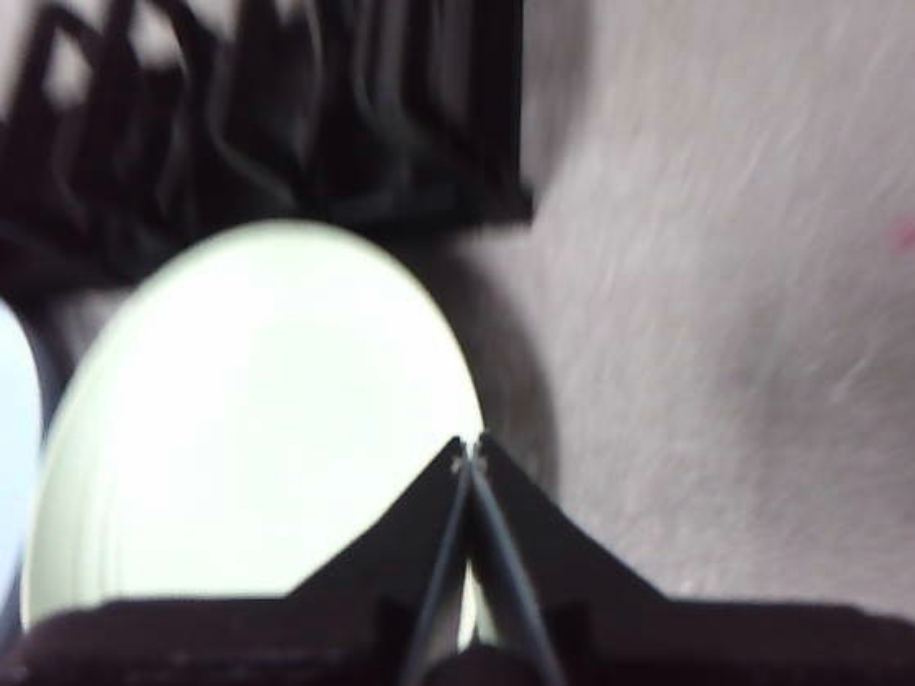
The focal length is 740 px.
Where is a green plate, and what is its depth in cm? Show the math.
Location: (246, 413)
Edges: (22, 601), (412, 276)
Span in the image = √((412 − 22)² + (601 − 276)²) = 508 px
Physical span ≈ 18.0 cm
Distance from the camera = focal length × physical span ÷ span in the image = 740 × 18.0 ÷ 508 = 26.2 cm
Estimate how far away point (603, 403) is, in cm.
22.1
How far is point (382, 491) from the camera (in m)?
0.240
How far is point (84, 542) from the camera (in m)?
0.277
